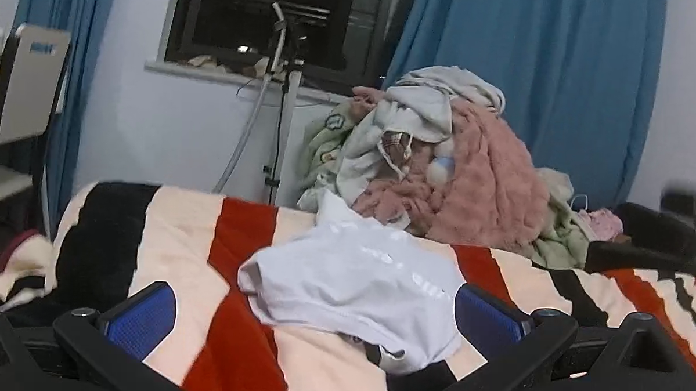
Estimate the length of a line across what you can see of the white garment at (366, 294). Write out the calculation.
Physical span ≈ 24.8 cm
Opposite edges: (274, 246), (459, 344)
Apparent span = √((459 - 274)² + (344 - 246)²) = 209 px
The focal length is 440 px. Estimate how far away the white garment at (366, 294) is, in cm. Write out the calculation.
Depth = focal length × physical span / apparent span = 440 × 24.8 / 209 = 52.2 cm
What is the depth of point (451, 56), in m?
1.700
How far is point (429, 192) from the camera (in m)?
1.326
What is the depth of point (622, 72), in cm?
171.9
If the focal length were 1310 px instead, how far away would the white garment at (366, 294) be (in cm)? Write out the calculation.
Depth = focal length × physical span / apparent span = 1310 × 24.8 / 209 = 155.4 cm
